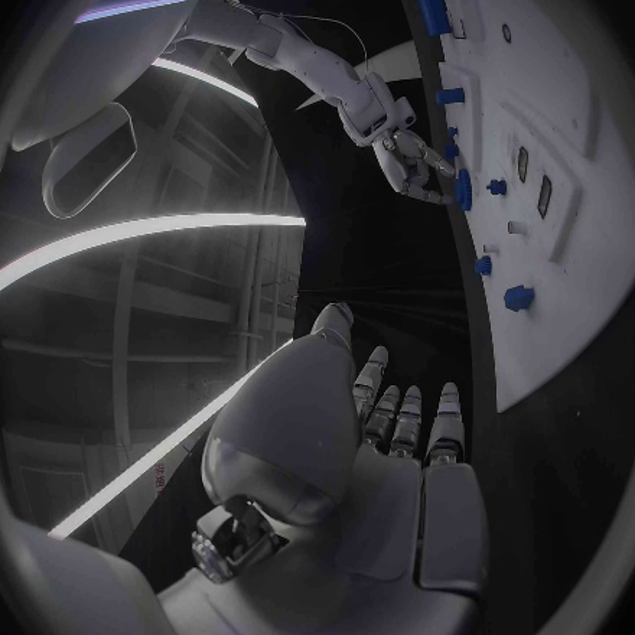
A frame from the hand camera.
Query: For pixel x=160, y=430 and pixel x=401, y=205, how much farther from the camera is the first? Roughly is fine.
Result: Pixel x=160, y=430 sits 0.6 m further back.
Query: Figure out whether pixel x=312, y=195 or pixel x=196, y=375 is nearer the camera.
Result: I'd say pixel x=312, y=195.
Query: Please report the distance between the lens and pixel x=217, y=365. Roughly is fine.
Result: Close to 2.3 m.
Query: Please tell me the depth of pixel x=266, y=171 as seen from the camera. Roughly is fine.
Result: It's roughly 2.5 m from the lens.
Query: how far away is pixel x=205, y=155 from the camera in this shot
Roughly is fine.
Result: Pixel x=205, y=155 sits about 2.0 m away.
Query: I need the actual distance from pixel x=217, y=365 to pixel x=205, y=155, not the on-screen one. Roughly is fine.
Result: Roughly 2.2 m in a straight line.
